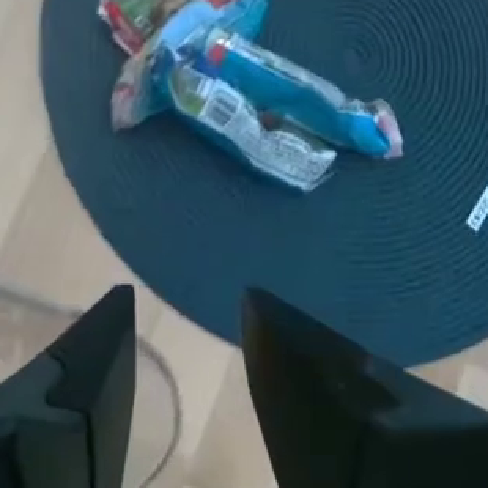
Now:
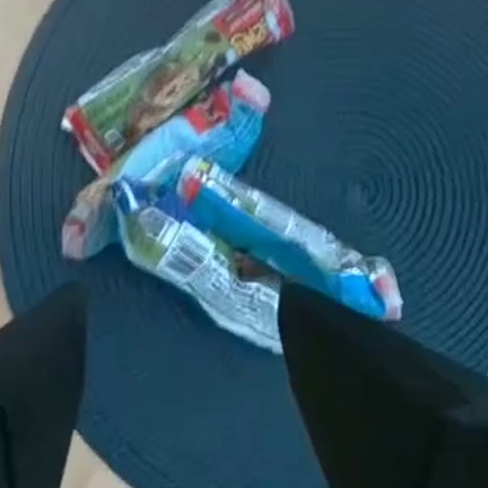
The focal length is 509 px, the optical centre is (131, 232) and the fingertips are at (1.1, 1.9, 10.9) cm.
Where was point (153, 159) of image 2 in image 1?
[180, 34]
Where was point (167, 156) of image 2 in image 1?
[192, 30]
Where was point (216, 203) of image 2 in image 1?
[240, 63]
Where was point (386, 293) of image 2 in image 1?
[388, 131]
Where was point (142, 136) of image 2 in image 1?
[167, 18]
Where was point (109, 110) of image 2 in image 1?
out of view
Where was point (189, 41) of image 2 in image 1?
out of view
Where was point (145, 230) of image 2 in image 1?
[185, 84]
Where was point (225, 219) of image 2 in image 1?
[249, 77]
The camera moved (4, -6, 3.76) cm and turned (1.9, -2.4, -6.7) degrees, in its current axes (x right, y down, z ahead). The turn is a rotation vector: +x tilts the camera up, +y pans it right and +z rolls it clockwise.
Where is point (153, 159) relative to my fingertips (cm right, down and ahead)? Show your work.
In image 1: (180, 34)
Lens distortion: small
Corrected for the turn = (180, 34) rotated by (-1.9, 2.4, 6.7) degrees = (223, 60)
Disparity in y = 60 − 159 = -99 px
Pixels from centre = 60 − 232 = -172 px
Depth = (focal length × move down − pixels from centre × move ahead) ÷ disparity = (509 × (-6) − (-172) × 3.76) ÷ (-99) = (-3054 − (-646.72)) ÷ (-99) = -2407.28 ÷ (-99) = 24.3 cm
Right of the camera = (x − centre x) × depth ÷ focal length = (153 − 131) × 24.3 ÷ 509 = 1.1 cm
Down from the camera = (y − centre y) × depth ÷ focal length = (159 − 232) × 24.3 ÷ 509 = -3.5 cm
Offset = (right, down, depth) − fingertips = (1.1, -3.5, 24.3) − (1.1, 1.9, 10.9) = (0.0, -5.4, 13.4) cm
Is that point where the fingertips would close? no
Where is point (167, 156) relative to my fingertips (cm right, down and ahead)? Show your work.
In image 1: (192, 30)
Lens distortion: small
Corrected for the turn = (192, 30) rotated by (-1.9, 2.4, 6.7) degrees = (235, 58)
Disparity in y = 58 − 156 = -98 px
Pixels from centre = 58 − 232 = -174 px
Depth = (focal length × move down − pixels from centre × move ahead) ÷ disparity = (509 × (-6) − (-174) × 3.76) ÷ (-98) = (-3054 − (-654.24)) ÷ (-98) = -2399.76 ÷ (-98) = 24.5 cm
Right of the camera = (x − centre x) × depth ÷ focal length = (167 − 131) × 24.5 ÷ 509 = 1.7 cm
Down from the camera = (y − centre y) × depth ÷ focal length = (156 − 232) × 24.5 ÷ 509 = -3.7 cm
Offset = (right, down, depth) − fingertips = (1.7, -3.7, 24.5) − (1.1, 1.9, 10.9) = (0.6, -5.6, 13.6) cm
Is that point where the fingertips would close? no
